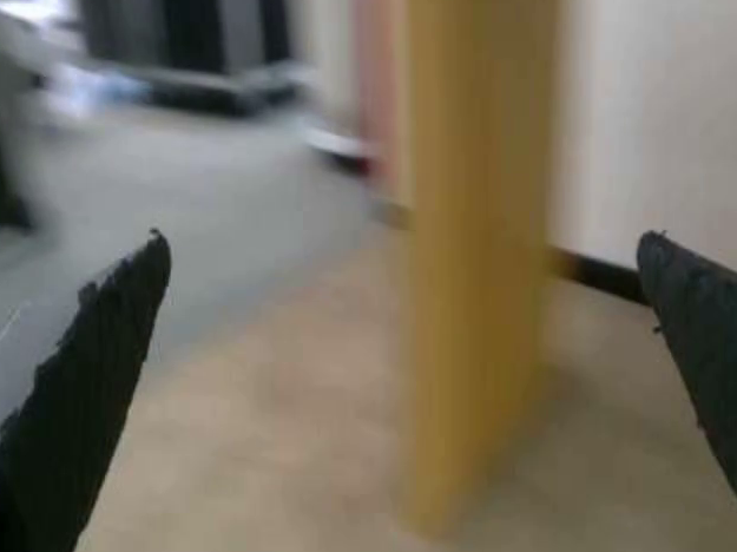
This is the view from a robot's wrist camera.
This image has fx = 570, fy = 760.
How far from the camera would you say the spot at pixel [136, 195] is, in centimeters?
~186.0 cm
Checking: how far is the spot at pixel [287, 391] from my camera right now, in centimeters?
~104.0 cm
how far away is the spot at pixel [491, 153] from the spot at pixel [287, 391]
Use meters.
~0.515 m
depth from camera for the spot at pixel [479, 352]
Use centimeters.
~78.7 cm
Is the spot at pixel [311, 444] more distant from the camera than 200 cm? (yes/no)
no
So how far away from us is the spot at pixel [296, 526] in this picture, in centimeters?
~80.1 cm
